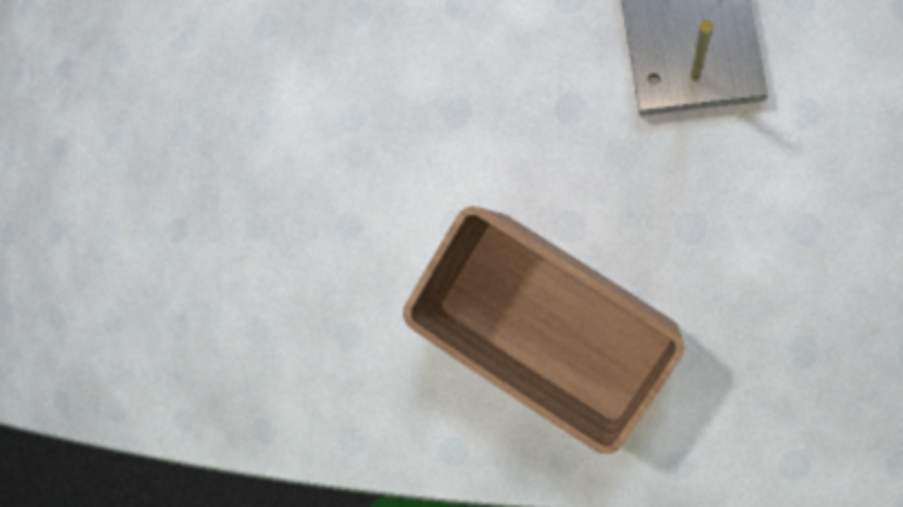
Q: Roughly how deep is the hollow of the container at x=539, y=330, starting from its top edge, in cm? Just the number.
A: 4
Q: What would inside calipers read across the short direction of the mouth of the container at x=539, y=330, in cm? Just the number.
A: 4
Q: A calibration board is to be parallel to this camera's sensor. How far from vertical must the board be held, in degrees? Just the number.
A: 74
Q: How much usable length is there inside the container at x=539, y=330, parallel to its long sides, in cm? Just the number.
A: 9
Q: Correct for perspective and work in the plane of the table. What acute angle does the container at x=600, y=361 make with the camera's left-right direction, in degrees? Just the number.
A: 32
